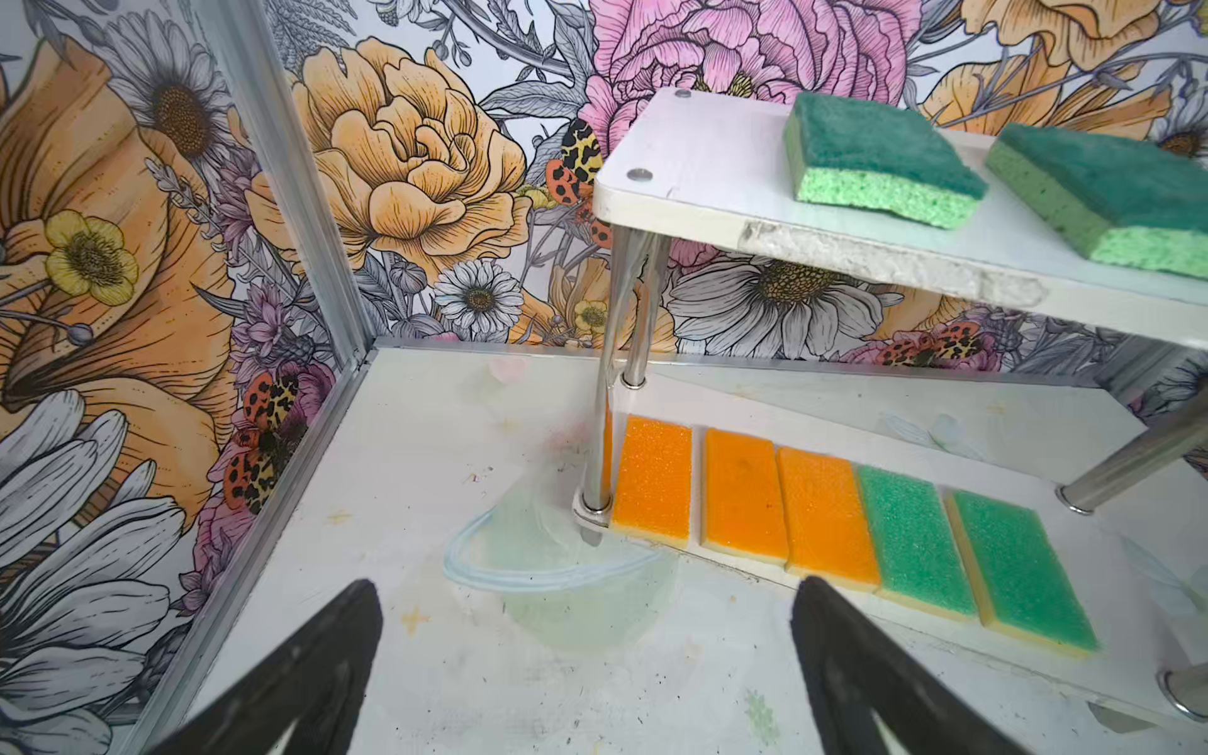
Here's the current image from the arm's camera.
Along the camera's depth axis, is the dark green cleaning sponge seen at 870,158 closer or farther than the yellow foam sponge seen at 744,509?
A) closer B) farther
A) closer
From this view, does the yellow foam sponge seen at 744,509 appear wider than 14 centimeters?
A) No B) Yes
A) No
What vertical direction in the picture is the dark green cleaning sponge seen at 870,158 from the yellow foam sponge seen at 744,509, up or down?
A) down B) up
B) up
